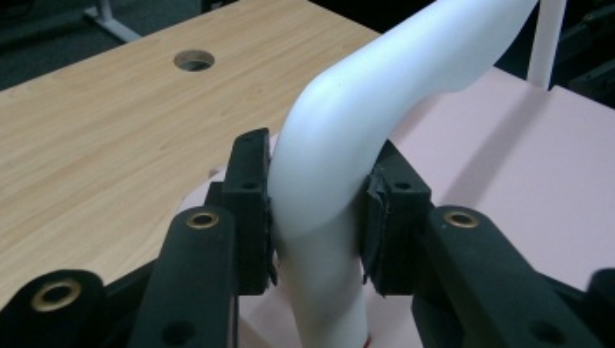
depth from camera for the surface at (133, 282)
Around 0.069 meters.
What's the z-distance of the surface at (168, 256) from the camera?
Around 0.065 meters.
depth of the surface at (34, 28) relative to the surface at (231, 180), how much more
Around 1.497 meters.
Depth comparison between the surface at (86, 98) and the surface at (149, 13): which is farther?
The surface at (149, 13).
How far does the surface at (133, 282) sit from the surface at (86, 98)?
Around 0.393 meters.
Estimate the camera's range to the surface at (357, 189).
Around 0.094 meters.
